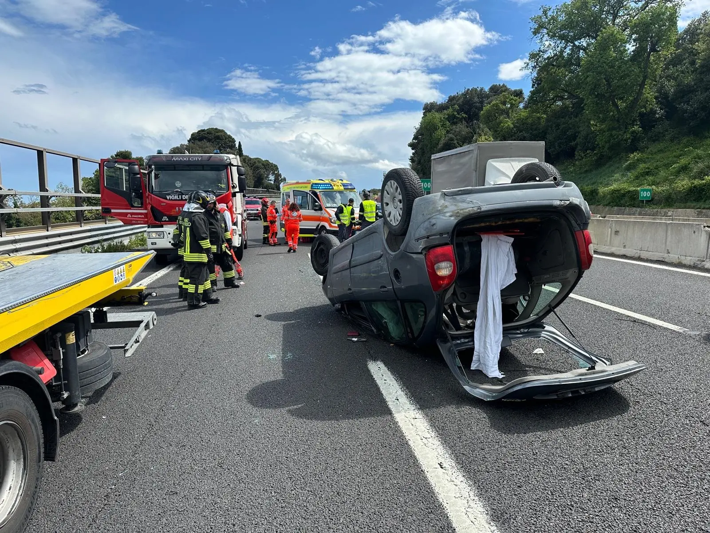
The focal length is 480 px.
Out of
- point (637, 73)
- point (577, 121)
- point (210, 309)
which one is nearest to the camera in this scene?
point (210, 309)

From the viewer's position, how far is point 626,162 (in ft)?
127

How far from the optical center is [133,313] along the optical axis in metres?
4.78

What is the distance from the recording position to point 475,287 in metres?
4.65

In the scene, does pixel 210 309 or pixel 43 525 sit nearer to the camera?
pixel 43 525

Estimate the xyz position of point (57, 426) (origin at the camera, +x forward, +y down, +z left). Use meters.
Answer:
(2.70, 0.89, 1.66)

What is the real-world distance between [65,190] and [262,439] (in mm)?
13385

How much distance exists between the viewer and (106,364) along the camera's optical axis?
356 cm

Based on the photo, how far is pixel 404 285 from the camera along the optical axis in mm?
4309

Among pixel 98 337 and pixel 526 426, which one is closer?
pixel 526 426

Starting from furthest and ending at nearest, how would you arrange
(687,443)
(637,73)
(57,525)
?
(637,73), (687,443), (57,525)

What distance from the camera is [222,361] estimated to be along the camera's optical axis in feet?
16.6

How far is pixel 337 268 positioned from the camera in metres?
5.98

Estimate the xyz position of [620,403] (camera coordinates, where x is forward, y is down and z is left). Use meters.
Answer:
(3.65, 1.03, -2.01)

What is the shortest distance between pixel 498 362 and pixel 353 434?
1881mm

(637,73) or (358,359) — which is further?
(637,73)

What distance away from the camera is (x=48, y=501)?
8.77ft

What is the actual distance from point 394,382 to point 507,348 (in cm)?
143

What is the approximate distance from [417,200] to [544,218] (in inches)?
45.1

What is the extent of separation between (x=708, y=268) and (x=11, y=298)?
11189mm

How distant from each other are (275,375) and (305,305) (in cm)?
310

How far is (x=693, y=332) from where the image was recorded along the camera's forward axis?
5.37m

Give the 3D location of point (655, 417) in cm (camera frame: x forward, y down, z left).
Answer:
(341, 106, -212)
